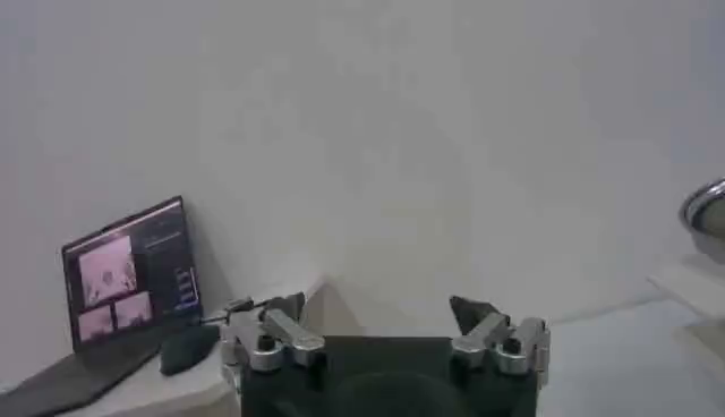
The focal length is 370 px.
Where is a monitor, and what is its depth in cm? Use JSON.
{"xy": [131, 286], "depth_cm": 80.4}
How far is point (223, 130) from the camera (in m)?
0.750
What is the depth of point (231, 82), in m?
0.729
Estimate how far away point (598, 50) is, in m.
0.557
